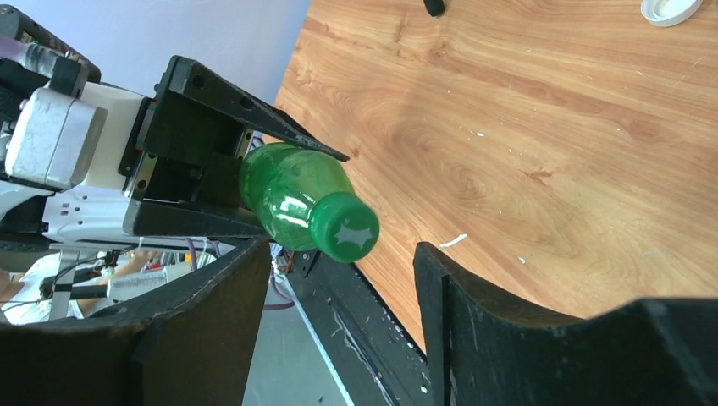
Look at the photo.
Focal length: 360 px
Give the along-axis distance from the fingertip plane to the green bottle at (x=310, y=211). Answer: 3cm
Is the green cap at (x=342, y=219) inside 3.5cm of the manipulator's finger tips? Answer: Yes
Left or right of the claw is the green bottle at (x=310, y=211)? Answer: Left
